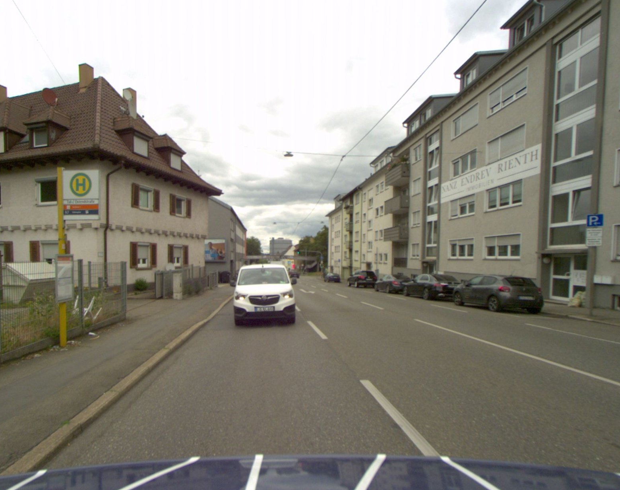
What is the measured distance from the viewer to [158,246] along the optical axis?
19017 mm

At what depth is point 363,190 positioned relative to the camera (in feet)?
165

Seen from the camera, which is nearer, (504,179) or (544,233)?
(544,233)

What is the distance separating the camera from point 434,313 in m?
14.5

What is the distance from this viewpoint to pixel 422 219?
3184cm

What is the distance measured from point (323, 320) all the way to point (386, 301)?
323 inches

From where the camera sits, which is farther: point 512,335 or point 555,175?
point 555,175

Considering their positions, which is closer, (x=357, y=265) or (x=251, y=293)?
(x=251, y=293)

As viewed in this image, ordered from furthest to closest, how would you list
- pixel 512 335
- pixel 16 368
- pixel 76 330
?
pixel 512 335 > pixel 76 330 > pixel 16 368

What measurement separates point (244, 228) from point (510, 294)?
5693 centimetres

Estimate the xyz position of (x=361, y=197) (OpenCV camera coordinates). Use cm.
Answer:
(650, -623, 5118)

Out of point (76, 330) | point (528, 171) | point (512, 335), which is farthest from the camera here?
point (528, 171)

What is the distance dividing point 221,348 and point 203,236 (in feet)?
55.5

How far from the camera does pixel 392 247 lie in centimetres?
3809

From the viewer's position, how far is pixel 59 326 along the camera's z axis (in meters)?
6.00

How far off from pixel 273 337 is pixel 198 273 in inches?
511

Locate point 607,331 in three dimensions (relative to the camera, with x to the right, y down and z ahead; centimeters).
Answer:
(855, 260, 1178)

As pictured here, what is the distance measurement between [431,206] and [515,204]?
32.5 ft

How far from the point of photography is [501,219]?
21723 millimetres

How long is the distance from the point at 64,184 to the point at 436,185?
1098 inches

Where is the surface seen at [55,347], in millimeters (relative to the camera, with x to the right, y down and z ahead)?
(-4814, 1914, 6077)

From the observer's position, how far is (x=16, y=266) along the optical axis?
43.7ft

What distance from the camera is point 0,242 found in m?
16.2
